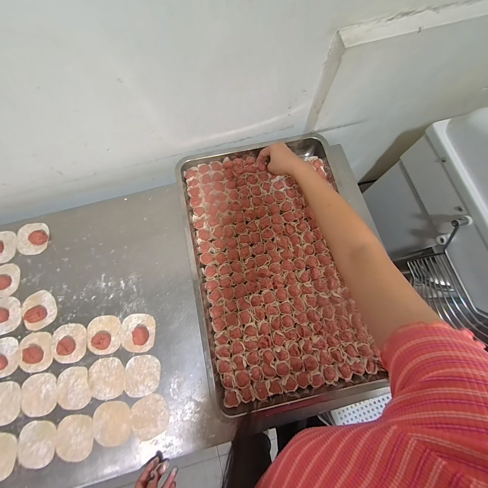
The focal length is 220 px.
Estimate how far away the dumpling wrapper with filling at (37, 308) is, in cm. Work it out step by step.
Edges: (39, 290), (39, 329)
Actual size ≈ 9.3 cm
Apparent size = 329 - 290 = 39 px
Distance from the camera = focal length · actual size / apparent size = 220 · 9.3 / 39 = 52.5 cm
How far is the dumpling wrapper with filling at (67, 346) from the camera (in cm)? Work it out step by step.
Edges: (69, 323), (69, 363)
Actual size ≈ 9.1 cm
Apparent size = 363 - 323 = 40 px
Distance from the camera = focal length · actual size / apparent size = 220 · 9.1 / 40 = 50.0 cm
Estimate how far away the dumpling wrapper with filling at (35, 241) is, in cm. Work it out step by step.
Edges: (16, 239), (49, 239)
Actual size ≈ 8.2 cm
Apparent size = 49 - 16 = 33 px
Distance from the camera = focal length · actual size / apparent size = 220 · 8.2 / 33 = 54.7 cm
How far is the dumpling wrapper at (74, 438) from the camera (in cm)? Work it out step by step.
Edges: (74, 414), (74, 462)
Actual size ≈ 10.0 cm
Apparent size = 462 - 414 = 48 px
Distance from the camera = focal length · actual size / apparent size = 220 · 10.0 / 48 = 45.8 cm
